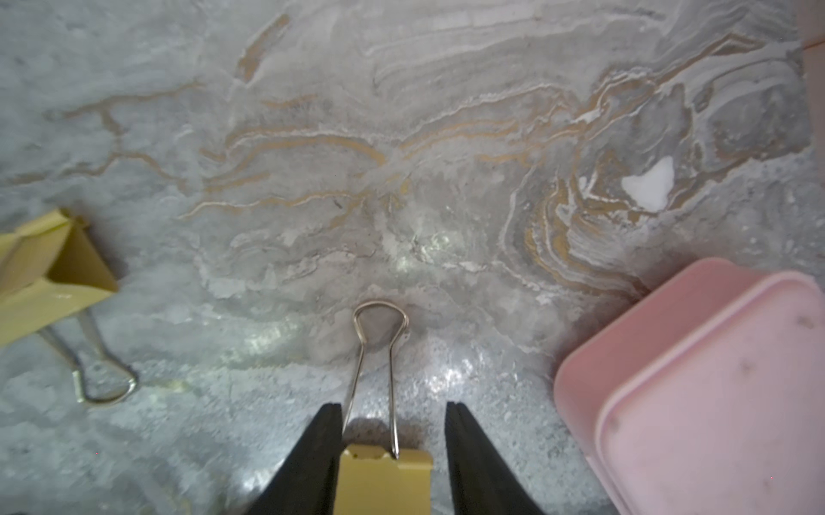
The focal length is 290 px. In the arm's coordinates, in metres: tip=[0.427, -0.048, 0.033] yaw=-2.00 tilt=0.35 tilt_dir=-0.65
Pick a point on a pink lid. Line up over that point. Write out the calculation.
Pink lid: at (715, 380)
Where the gripper would land: (393, 383)
Offset right in the image ≈ 0.105 m
Offset up in the image ≈ 0.014 m
Image right, in the arm's axes = (cos(yaw), sin(yaw)) = (cos(-2.00), sin(-2.00)) = (-0.416, -0.909)
Image up, in the arm's axes = (-sin(yaw), cos(yaw)) = (0.909, -0.416)
Move = offset right · image right + offset up · image up = 0.105 · (-0.416, -0.909) + 0.014 · (0.909, -0.416) = (-0.031, -0.101) m
Goal = tip + move = (0.427, -0.048) + (-0.031, -0.101) = (0.396, -0.149) m
Length of the move = √((-0.031)² + (-0.101)²) = 0.106 m
Lined up already (within 0.02 m)? 0.106 ≥ 0.02, so no
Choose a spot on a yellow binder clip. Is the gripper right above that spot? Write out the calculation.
Yellow binder clip: at (384, 477)
Where the gripper would land: (393, 383)
Offset right in the image ≈ -0.003 m
Offset up in the image ≈ -0.029 m
Image right, in the arm's axes = (cos(yaw), sin(yaw)) = (cos(-2.00), sin(-2.00)) = (-0.416, -0.909)
Image up, in the arm's axes = (-sin(yaw), cos(yaw)) = (0.909, -0.416)
Move = offset right · image right + offset up · image up = -0.003 · (-0.416, -0.909) + (-0.029) · (0.909, -0.416) = (-0.025, 0.015) m
Goal = tip + move = (0.427, -0.048) + (-0.025, 0.015) = (0.402, -0.033) m
Length of the move = √((-0.025)² + 0.015²) = 0.029 m
Lined up (within 0.02 m)? 0.029 ≥ 0.02, so no
